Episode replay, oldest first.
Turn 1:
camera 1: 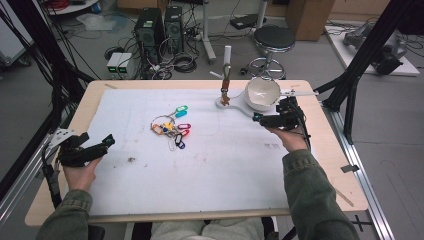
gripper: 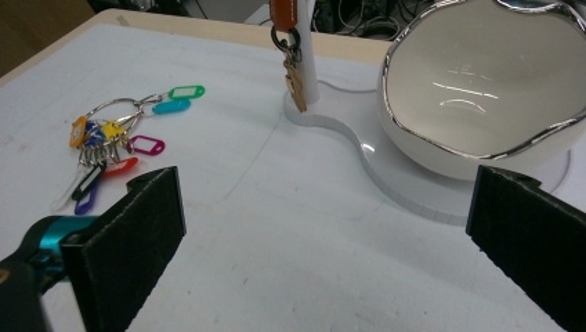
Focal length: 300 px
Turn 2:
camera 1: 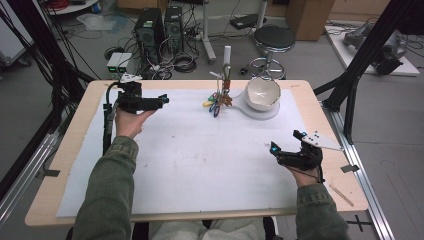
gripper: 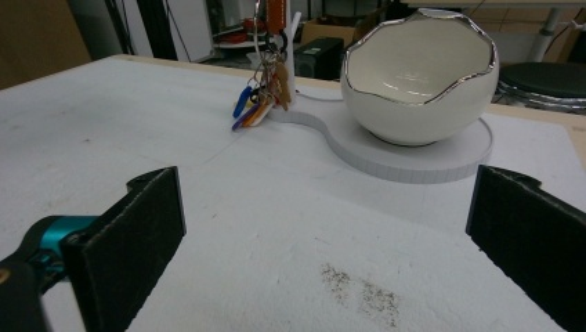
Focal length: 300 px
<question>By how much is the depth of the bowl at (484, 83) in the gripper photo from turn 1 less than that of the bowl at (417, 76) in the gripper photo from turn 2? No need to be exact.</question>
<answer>7 cm</answer>
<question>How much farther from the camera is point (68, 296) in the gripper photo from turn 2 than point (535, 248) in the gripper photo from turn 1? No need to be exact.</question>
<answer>12 cm</answer>
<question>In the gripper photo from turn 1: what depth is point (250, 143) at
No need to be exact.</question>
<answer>31 cm</answer>
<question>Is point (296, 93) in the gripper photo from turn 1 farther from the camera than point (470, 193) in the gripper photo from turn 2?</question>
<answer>yes</answer>
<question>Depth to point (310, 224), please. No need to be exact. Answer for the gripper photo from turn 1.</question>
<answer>25 cm</answer>
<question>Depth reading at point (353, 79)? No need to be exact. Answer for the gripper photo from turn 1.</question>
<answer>35 cm</answer>
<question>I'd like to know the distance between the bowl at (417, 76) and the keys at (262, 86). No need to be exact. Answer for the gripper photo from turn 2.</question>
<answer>17 cm</answer>
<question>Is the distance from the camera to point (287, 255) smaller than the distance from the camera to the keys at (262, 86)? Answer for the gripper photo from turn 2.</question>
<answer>yes</answer>
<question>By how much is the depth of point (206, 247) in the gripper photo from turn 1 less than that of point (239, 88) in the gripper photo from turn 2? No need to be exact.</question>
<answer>22 cm</answer>
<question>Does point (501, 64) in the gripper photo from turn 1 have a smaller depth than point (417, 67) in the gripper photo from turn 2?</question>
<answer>yes</answer>
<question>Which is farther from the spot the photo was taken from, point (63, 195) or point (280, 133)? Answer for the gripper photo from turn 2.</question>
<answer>point (280, 133)</answer>
